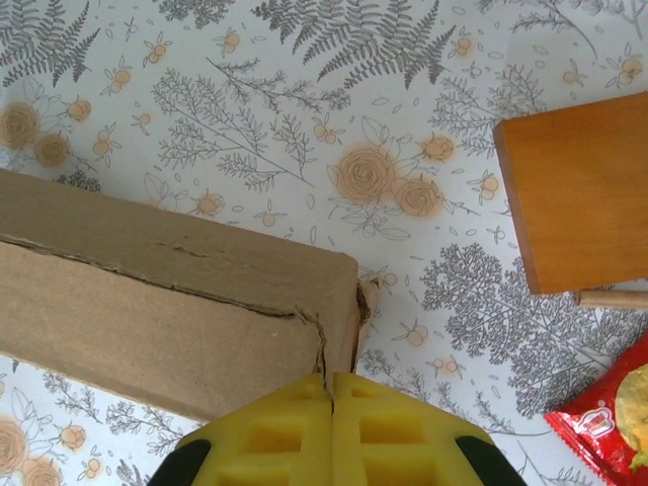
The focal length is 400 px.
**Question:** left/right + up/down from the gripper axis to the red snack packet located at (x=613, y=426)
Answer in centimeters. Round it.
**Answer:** right by 18 cm, down by 13 cm

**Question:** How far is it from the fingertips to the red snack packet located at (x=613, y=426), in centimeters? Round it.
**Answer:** 24 cm

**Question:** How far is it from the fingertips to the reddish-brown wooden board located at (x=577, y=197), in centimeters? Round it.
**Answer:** 24 cm

